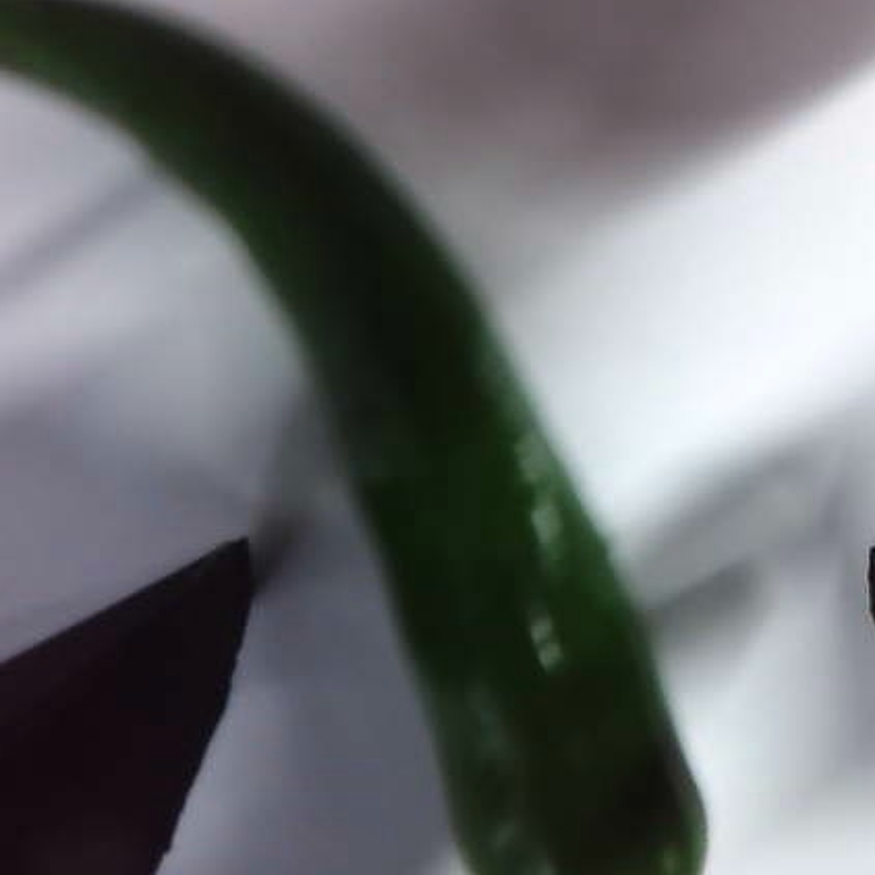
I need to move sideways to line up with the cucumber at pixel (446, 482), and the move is 1.5 centimetres to the left.
